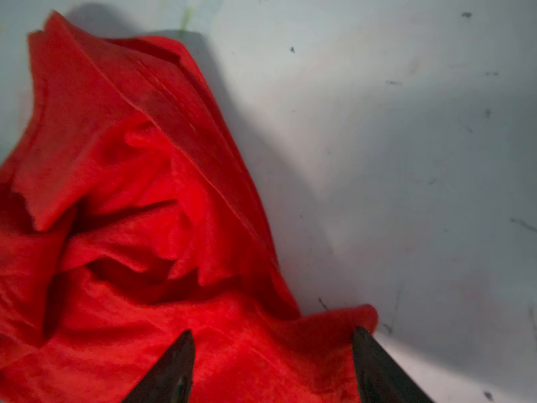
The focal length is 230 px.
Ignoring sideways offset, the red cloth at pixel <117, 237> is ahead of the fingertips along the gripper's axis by 4.5 cm.
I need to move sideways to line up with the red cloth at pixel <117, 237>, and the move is 8.6 cm to the left.
